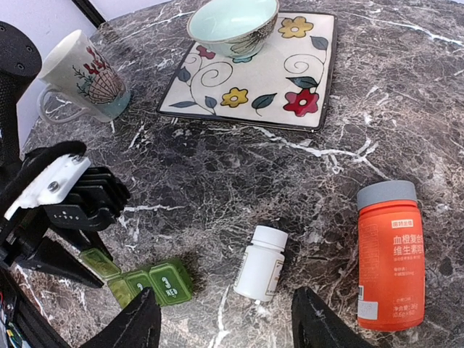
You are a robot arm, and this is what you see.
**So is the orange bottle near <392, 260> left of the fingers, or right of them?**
Right

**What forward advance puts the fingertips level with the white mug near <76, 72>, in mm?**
238mm

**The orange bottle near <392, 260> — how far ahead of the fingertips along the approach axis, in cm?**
3.4cm

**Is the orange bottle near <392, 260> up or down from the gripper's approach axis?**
Down

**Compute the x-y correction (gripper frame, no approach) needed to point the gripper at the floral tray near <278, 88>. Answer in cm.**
5.9cm right; 6.0cm up

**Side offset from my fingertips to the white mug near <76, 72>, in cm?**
19.8cm left

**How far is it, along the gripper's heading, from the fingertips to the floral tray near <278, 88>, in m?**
0.224m

